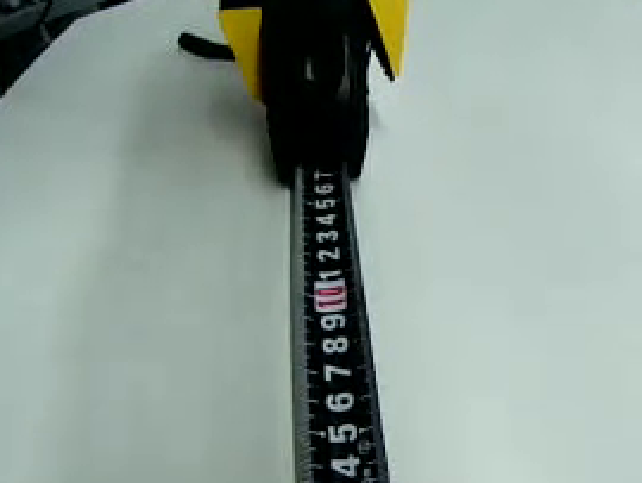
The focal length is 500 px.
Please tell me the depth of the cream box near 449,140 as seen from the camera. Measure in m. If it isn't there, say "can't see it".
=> can't see it
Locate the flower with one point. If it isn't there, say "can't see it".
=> can't see it
At which pixel can you see the blade, and how far away, in m? If it isn't there, say "can't see it".
=> 334,396, 0.139 metres
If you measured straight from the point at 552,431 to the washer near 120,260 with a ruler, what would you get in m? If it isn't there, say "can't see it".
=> can't see it
Which sits further from the lens, the point at 217,222 or the point at 158,63?
=> the point at 158,63
